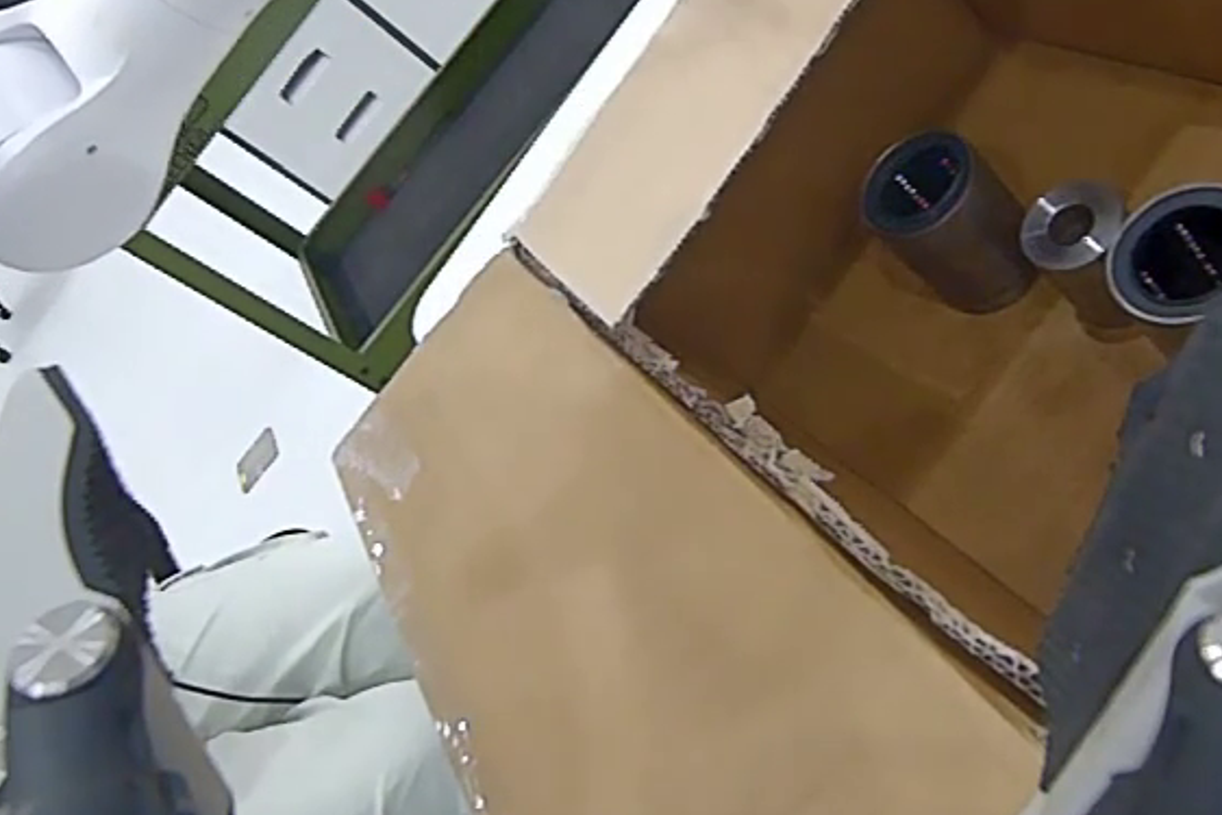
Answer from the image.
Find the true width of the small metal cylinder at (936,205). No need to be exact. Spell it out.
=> Five centimetres
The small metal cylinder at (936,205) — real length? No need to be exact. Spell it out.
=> Eight centimetres
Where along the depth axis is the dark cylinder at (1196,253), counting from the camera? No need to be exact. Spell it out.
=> Thirty-three centimetres
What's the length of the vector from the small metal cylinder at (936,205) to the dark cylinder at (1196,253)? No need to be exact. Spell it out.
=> Twelve centimetres
